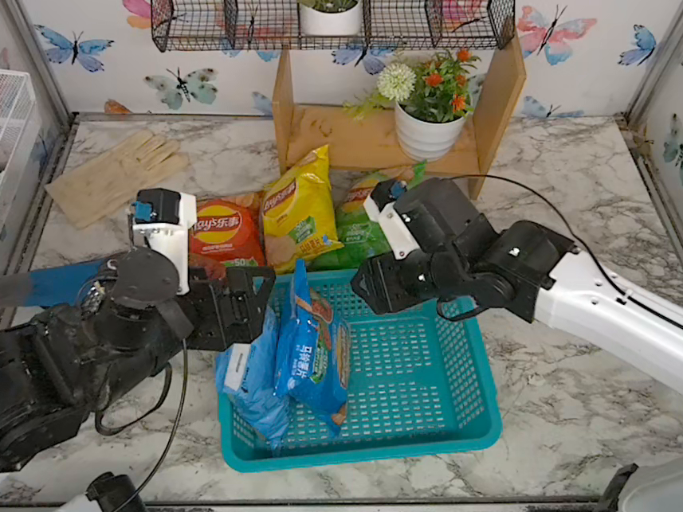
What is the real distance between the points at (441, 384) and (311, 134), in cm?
48.4
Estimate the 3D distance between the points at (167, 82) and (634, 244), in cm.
92.0
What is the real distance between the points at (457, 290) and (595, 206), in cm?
60.4
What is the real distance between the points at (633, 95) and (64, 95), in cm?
116.2
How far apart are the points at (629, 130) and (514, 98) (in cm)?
49.5
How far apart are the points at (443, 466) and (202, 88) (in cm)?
80.4
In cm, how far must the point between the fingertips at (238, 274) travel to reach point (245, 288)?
9.7
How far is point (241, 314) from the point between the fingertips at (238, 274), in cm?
9.8
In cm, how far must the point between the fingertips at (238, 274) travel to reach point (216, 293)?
11.0
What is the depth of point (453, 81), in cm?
96.9
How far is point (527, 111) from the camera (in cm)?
123.9
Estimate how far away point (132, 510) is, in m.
0.665
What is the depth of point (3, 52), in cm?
107.0
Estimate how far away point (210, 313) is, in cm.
51.5
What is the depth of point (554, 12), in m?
1.082
